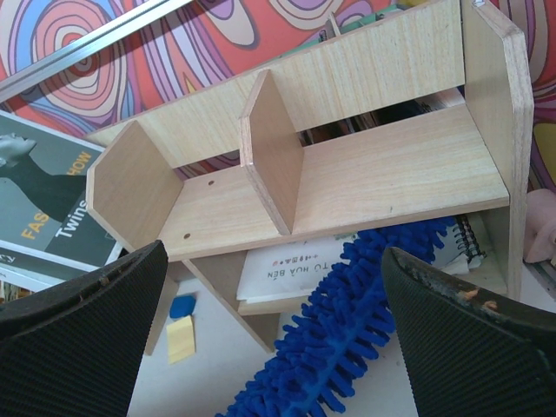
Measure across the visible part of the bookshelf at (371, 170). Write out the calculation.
Real size ≈ 38.3 cm
Endpoints: (104, 227), (530, 137)
Size in the image = √((530 − 104)² + (227 − 137)²) = 435 px
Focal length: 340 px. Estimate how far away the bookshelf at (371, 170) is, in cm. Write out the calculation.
Depth = focal length × real size ÷ size in the image = 340 × 38.3 ÷ 435 = 29.9 cm
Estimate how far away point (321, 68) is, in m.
0.347
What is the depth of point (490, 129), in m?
0.281
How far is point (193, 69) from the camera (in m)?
0.692
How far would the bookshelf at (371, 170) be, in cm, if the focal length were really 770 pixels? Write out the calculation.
Depth = focal length × real size ÷ size in the image = 770 × 38.3 ÷ 435 = 67.8 cm
